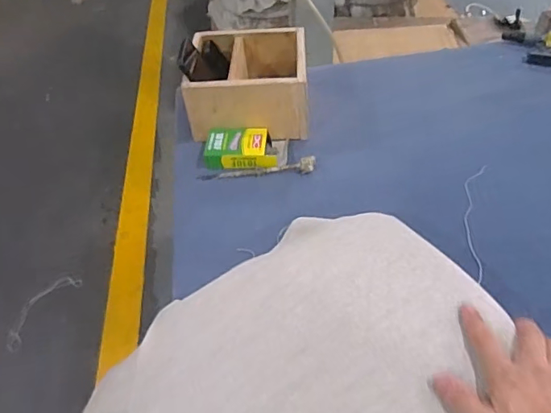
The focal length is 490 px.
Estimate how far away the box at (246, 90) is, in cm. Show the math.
Edges: (180, 85), (307, 85)
Physical span ≈ 24.8 cm
Apparent span = 307 - 180 = 127 px
Depth = focal length * physical span / apparent span = 490 * 24.8 / 127 = 95.7 cm
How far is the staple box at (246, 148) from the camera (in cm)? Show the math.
Edges: (202, 150), (278, 148)
Physical span ≈ 13.8 cm
Apparent span = sqrt((278 - 202)^2 + (150 - 148)^2) = 76 px
Depth = focal length * physical span / apparent span = 490 * 13.8 / 76 = 89.0 cm
